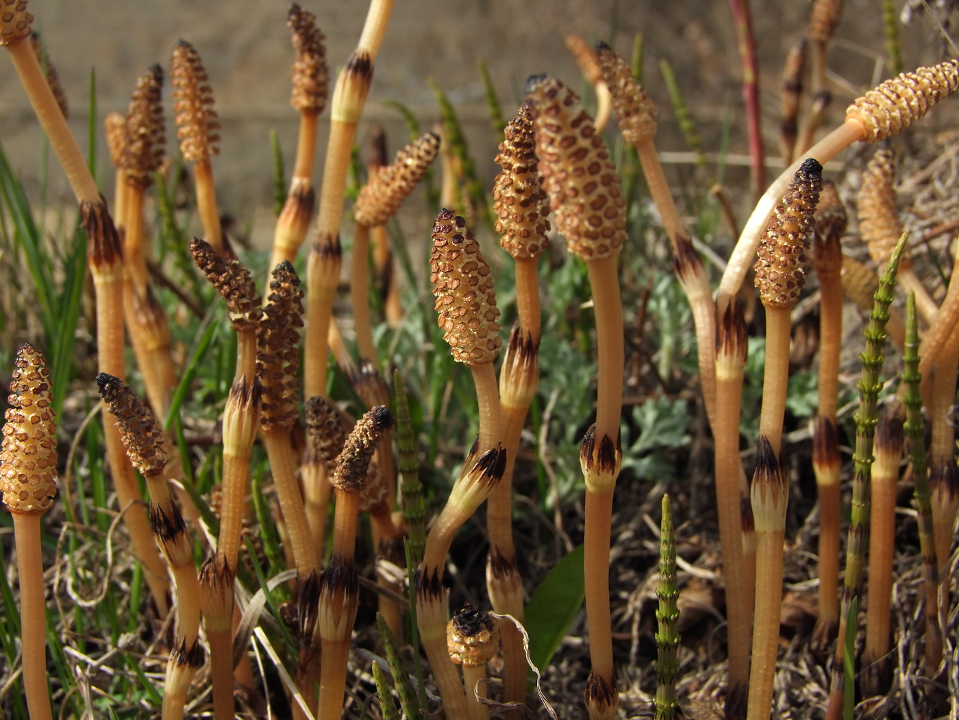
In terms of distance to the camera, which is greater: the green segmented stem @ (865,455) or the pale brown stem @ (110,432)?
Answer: the pale brown stem
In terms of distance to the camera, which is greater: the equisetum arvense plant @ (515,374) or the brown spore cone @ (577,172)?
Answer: the equisetum arvense plant
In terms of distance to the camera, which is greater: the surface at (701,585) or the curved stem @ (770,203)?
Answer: the surface at (701,585)
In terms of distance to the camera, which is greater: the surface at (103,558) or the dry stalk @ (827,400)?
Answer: the surface at (103,558)
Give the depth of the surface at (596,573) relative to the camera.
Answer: 9.7in
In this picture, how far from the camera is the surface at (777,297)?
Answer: 9.3in
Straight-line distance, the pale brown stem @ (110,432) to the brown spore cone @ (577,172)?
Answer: 5.3in
